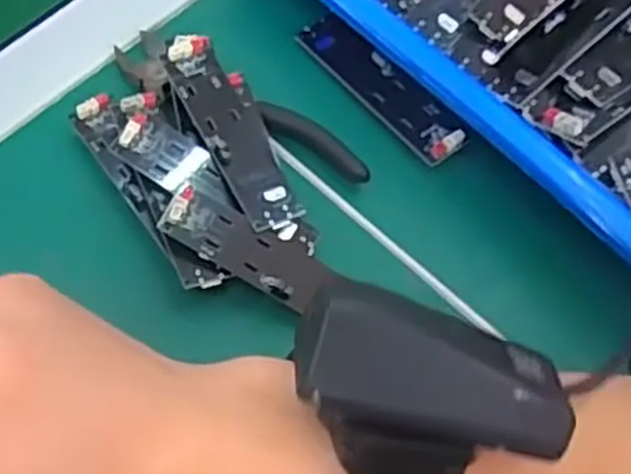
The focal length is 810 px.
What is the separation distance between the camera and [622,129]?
1.174ft

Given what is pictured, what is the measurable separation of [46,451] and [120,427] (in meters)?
0.02

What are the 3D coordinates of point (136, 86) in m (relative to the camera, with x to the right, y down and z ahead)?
(-0.083, -0.069, 0.371)

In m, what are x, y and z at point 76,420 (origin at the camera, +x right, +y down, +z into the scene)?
(-0.060, 0.047, 0.197)

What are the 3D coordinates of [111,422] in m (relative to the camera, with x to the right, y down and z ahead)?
(-0.053, 0.048, 0.203)

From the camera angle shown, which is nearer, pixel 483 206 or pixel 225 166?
pixel 225 166

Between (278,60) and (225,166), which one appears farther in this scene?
(278,60)

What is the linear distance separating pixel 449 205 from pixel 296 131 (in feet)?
0.24

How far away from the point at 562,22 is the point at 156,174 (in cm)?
17.7

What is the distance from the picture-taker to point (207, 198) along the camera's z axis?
0.33m

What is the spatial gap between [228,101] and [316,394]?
17.7cm

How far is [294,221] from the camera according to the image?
340 millimetres

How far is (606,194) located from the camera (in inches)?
13.63

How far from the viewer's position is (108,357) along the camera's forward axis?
0.691 ft

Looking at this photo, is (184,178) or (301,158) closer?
(184,178)

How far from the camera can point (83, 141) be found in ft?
1.14

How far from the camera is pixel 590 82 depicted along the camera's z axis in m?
0.36

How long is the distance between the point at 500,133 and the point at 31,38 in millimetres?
215

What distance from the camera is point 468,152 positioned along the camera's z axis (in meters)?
0.38

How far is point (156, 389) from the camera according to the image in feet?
0.71

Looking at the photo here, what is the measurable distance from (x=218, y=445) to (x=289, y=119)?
18.0 cm
